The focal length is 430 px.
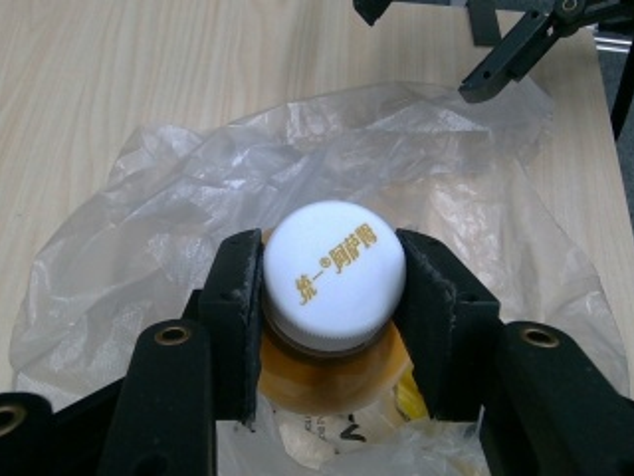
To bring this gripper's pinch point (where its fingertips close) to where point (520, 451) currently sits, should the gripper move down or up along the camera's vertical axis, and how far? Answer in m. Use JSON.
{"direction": "down", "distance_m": 0.026}

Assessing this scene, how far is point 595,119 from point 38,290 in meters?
0.383

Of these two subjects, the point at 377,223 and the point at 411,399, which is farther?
the point at 411,399

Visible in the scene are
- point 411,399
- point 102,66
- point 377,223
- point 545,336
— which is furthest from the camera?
point 102,66

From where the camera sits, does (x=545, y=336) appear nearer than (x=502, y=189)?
Yes

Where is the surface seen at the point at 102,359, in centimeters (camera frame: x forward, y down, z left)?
(23.1, 6.8, 12.0)

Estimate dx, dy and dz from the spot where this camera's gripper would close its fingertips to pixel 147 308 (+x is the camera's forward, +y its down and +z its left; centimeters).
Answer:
(12.5, 3.2, 9.9)

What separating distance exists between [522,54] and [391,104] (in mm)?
105

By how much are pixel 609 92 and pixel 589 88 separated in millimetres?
951

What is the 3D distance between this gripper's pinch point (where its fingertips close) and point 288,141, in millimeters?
164

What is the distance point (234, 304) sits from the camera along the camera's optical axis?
0.240 ft

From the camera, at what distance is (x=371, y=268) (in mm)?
93

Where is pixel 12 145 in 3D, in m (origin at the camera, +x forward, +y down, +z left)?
(0.278, -0.062, 0.206)

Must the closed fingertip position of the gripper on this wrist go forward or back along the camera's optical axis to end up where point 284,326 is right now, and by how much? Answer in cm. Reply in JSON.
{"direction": "back", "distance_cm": 2.2}

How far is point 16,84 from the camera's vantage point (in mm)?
296

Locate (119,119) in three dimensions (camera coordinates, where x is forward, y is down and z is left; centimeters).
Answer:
(29.0, -8.2, 13.7)

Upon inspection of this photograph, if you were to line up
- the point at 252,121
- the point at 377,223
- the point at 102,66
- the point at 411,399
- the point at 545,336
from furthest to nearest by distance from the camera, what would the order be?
1. the point at 102,66
2. the point at 252,121
3. the point at 411,399
4. the point at 377,223
5. the point at 545,336

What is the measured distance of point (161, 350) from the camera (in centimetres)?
6.5

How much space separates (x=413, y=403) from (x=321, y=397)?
0.129m

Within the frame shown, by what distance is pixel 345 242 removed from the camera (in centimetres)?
9.4

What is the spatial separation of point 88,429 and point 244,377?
2.6 centimetres

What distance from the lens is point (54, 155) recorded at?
27.7cm

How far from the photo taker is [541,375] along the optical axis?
6.3cm

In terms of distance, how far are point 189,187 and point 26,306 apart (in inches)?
4.61

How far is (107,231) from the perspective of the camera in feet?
0.824

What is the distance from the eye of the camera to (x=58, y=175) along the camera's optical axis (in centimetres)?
27.2
